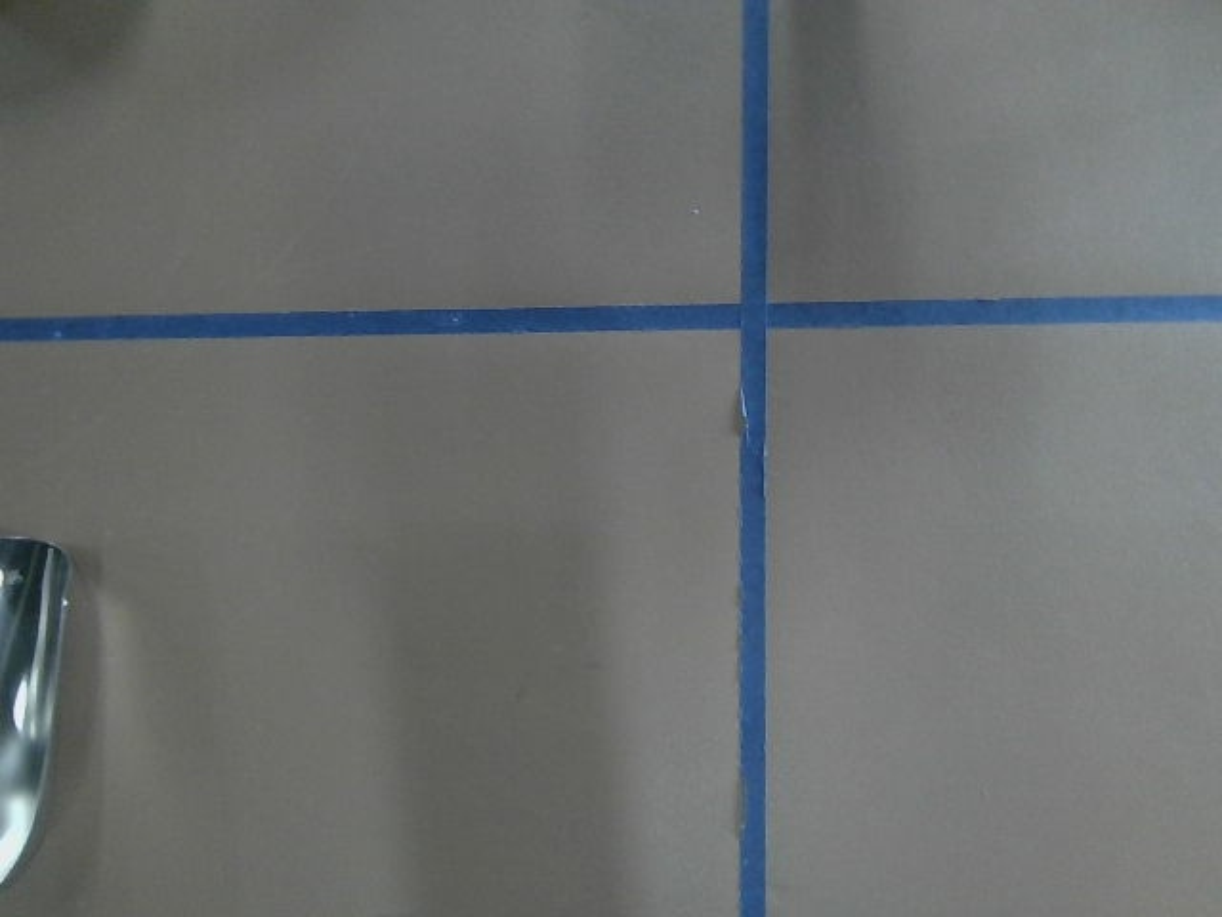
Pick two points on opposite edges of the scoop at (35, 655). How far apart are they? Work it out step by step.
Actual span ~ 12.3 cm
Opposite edges: (35, 539), (35, 841)
Span in pixels = 841 - 539 = 302 px
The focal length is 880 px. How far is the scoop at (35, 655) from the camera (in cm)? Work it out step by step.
Distance from the camera = focal length * actual span / span in pixels = 880 * 12.3 / 302 = 35.8 cm
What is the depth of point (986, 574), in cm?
34.0
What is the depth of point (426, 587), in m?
0.357
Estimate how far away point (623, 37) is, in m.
0.347
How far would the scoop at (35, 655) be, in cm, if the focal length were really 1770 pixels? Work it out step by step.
Distance from the camera = focal length * actual span / span in pixels = 1770 * 12.3 / 302 = 72.1 cm
